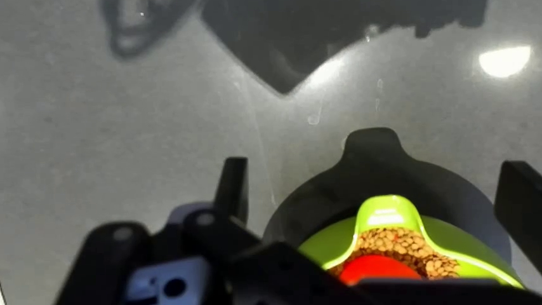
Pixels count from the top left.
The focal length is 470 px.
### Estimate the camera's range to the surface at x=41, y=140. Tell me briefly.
Along the camera's viewing axis, the surface at x=41, y=140 is 35.0 cm out.

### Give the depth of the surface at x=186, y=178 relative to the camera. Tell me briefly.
The camera sees the surface at x=186, y=178 at a depth of 35.4 cm.

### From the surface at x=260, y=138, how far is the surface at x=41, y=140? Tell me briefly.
The straight-line distance between the surface at x=260, y=138 and the surface at x=41, y=140 is 16.2 cm.

